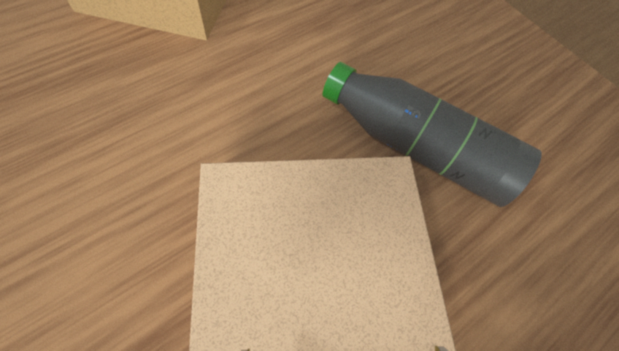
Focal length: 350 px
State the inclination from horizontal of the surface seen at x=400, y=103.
22 deg
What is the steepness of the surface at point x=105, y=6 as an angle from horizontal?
90 deg
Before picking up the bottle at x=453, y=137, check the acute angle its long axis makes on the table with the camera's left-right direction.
32 deg
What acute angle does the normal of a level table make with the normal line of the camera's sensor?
27 deg
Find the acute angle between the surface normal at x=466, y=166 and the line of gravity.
62 deg
